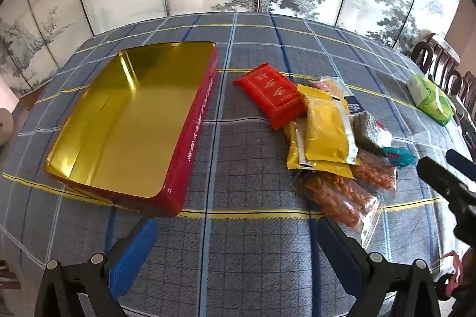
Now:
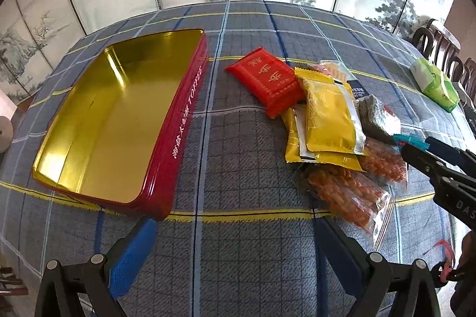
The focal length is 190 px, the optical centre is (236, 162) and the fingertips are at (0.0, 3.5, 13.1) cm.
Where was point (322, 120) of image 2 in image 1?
[319, 133]
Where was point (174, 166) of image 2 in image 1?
[188, 168]
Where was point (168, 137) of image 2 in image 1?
[185, 142]
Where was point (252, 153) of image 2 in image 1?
[257, 160]
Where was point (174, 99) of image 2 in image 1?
[191, 108]
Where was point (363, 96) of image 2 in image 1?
[358, 111]
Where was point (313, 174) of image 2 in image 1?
[310, 180]
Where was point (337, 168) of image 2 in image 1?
[331, 175]
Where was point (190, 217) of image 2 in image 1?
[201, 214]
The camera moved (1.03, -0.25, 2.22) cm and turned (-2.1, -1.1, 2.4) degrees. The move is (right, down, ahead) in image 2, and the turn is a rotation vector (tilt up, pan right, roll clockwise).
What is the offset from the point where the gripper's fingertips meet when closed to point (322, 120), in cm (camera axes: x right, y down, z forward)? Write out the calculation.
In image 1: (319, 133)
Lens distortion: small
Without the rotation = (319, 133) rotated by (2.1, 1.1, -2.4) degrees = (322, 122)
Shift in y = 122 - 120 = 2 px, too small to triangulate
Depth ≈ 14.6 cm
Right of the camera ≈ 7.2 cm
Down from the camera ≈ -3.6 cm
Offset = (right, down, depth) - fingertips = (7.2, -3.6, 14.6) - (0.0, 3.5, 13.1) = (7.2, -7.1, 1.5) cm
Between the fingers? no
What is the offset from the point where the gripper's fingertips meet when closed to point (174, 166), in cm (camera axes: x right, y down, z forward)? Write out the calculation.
In image 1: (188, 168)
Lens distortion: small
Without the rotation = (188, 168) rotated by (2.1, 1.1, -2.4) degrees = (192, 163)
Shift in x = 192 - 174 = 18 px
Pixels from centre = 192 - 236 = -44 px
Depth = (focal length * move right - pixels from centre * move ahead) / shift = (190 * 1.03 - (-44) * 2.22) / 18 = (195.7 - (-97.68)) / 18 = 293.38 / 18 = 16.3 cm
Right of the camera ≈ -5.6 cm
Down from the camera ≈ 0.3 cm
Offset = (right, down, depth) - fingertips = (-5.6, 0.3, 16.3) - (0.0, 3.5, 13.1) = (-5.6, -3.2, 3.2) cm
Between the fingers? no
